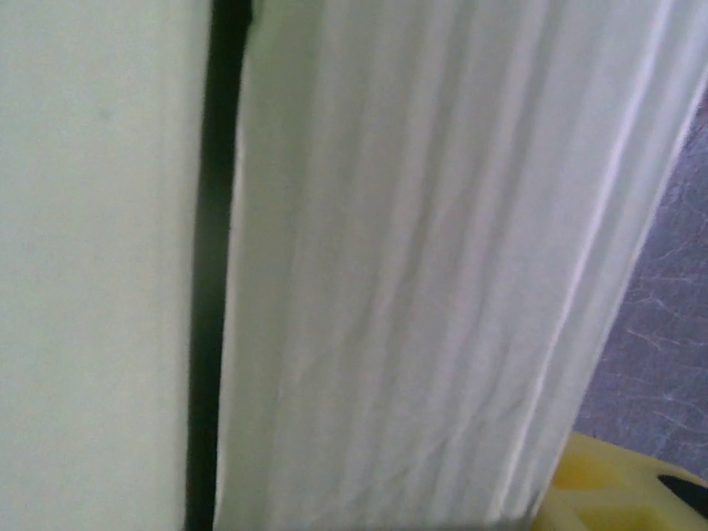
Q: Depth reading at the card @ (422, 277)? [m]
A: 0.047 m.
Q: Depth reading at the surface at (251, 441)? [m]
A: 0.053 m.
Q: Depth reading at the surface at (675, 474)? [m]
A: 0.062 m.
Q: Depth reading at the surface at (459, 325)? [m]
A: 0.049 m.
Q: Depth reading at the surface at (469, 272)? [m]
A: 0.047 m.
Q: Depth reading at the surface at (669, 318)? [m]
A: 0.140 m.
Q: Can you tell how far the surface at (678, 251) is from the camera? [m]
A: 0.135 m.
